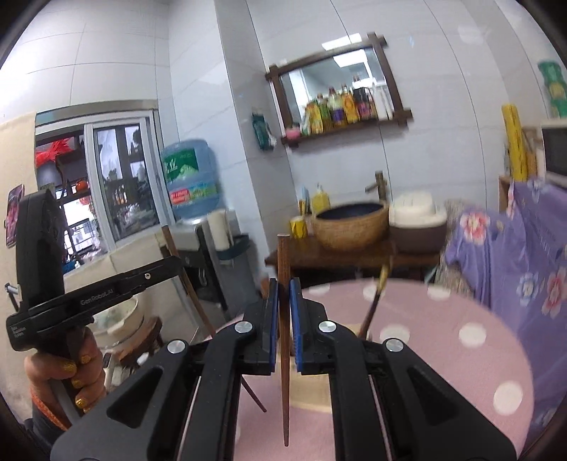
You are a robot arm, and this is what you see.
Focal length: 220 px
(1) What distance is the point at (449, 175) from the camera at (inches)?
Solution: 35.1
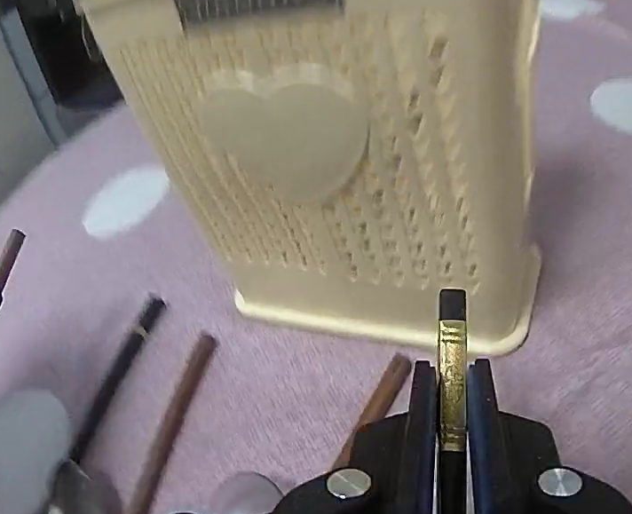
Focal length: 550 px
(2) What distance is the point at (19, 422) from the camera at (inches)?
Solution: 9.7
